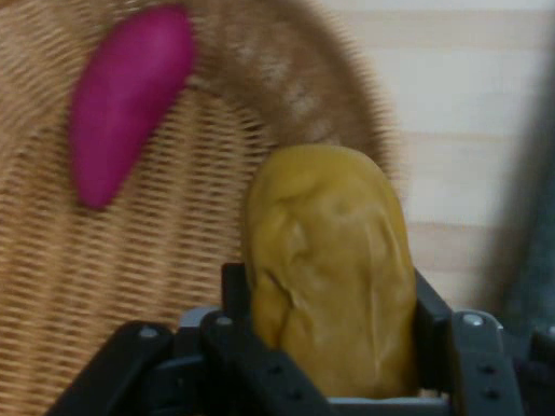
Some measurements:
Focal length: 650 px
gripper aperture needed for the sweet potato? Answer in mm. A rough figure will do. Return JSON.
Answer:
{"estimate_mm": 47}
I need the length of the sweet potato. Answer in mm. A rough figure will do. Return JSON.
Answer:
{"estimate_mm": 104}
